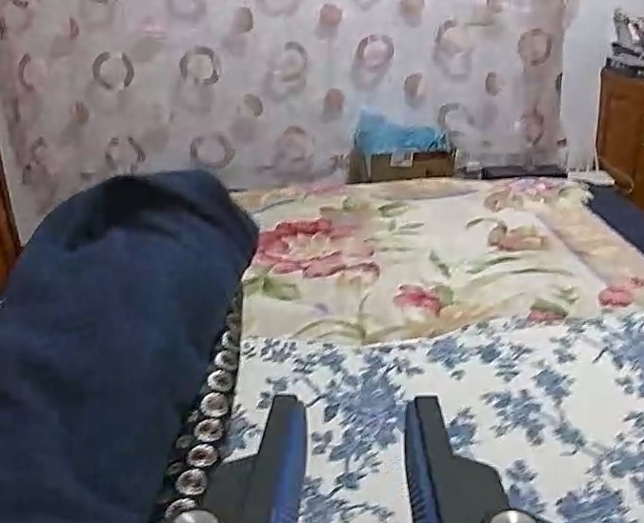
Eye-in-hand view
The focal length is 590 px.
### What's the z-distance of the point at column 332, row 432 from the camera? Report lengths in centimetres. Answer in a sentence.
It's 36.8 cm away.

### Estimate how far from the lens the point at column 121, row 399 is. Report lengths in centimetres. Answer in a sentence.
That's 26.5 cm.

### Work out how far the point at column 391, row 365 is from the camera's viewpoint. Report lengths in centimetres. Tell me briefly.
Estimated at 43.0 cm.

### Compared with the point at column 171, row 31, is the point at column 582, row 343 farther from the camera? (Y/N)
N.

